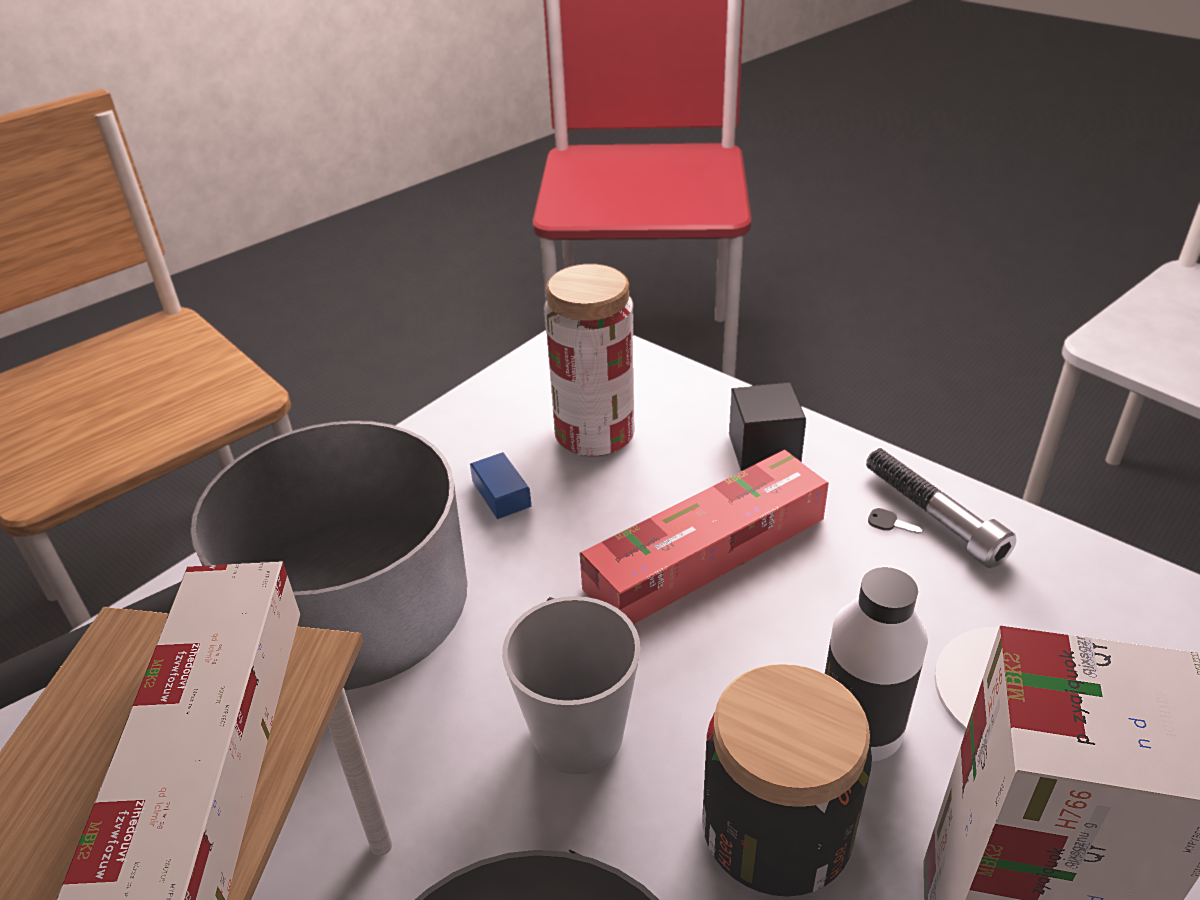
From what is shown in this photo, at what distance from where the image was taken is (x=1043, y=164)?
10.557 feet

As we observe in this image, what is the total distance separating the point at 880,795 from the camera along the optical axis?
58.2 centimetres

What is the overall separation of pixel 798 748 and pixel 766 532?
0.249 m

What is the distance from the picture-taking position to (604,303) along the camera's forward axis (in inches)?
29.14

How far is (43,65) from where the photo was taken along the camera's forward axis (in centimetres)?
240.6

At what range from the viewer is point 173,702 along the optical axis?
1.321ft

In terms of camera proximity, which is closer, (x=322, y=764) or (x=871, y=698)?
(x=871, y=698)

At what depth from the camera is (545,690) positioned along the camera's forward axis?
0.623 meters

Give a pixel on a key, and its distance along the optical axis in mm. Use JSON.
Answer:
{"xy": [889, 521], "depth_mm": 756}

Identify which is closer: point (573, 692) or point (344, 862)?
point (344, 862)

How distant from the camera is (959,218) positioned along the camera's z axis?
294.9 cm

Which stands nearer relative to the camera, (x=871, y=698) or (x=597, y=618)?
(x=871, y=698)

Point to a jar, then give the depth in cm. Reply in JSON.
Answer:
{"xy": [591, 359], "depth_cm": 76.4}

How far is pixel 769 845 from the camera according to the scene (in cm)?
50.4

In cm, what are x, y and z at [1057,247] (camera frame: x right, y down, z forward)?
(127.7, -56.5, 279.3)

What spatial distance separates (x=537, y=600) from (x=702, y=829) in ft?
0.674

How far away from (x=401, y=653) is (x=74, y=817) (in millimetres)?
262

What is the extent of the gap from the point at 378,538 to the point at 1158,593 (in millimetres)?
561

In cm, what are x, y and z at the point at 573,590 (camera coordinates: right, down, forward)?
(-1.9, 10.1, 71.7)
